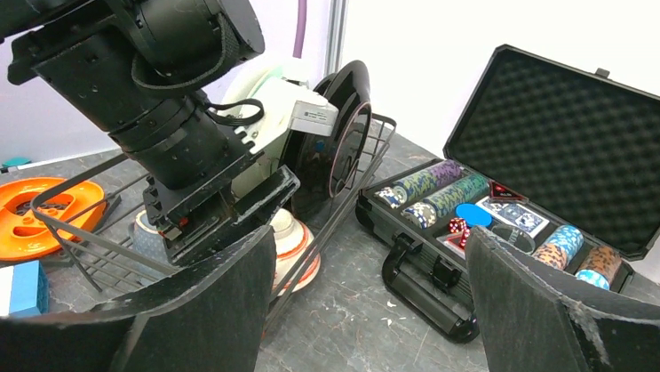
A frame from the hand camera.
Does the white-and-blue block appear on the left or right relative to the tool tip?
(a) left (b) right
(a) left
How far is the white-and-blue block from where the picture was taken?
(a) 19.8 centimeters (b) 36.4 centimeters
(b) 36.4 centimeters
